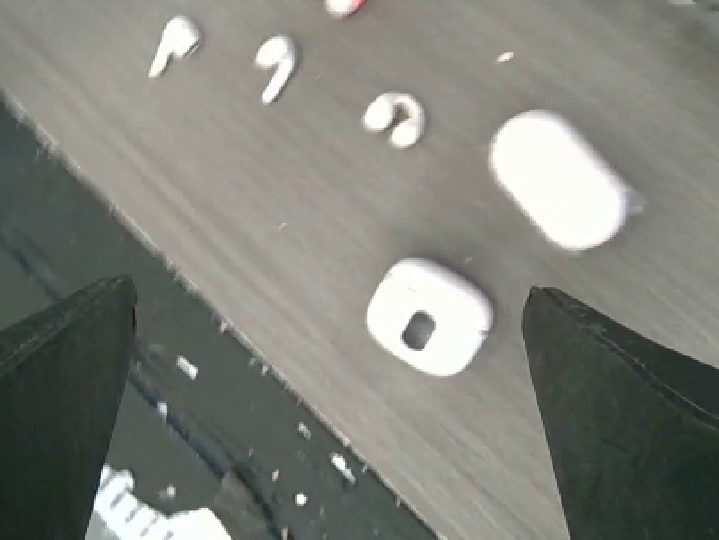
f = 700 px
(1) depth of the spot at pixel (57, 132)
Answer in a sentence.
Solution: Judging by eye, the spot at pixel (57, 132) is 14.7 inches from the camera.
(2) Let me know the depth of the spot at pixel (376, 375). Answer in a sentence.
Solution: Judging by eye, the spot at pixel (376, 375) is 13.5 inches from the camera.
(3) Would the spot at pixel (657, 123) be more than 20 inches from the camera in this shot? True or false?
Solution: false
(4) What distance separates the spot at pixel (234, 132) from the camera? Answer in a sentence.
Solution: Seen from the camera, the spot at pixel (234, 132) lies at a depth of 13.8 inches.
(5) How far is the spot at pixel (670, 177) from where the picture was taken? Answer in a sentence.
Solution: From the viewpoint of this photo, the spot at pixel (670, 177) is 12.2 inches away.
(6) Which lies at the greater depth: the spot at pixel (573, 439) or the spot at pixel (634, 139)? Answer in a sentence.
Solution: In terms of distance to the camera, between the spot at pixel (573, 439) and the spot at pixel (634, 139) the larger belongs to the spot at pixel (634, 139).
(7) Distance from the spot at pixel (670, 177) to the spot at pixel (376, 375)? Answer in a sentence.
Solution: The spot at pixel (376, 375) and the spot at pixel (670, 177) are 6.4 inches apart.
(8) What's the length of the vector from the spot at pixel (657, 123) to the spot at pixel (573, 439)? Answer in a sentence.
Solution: From the spot at pixel (657, 123) to the spot at pixel (573, 439) it is 9.1 inches.
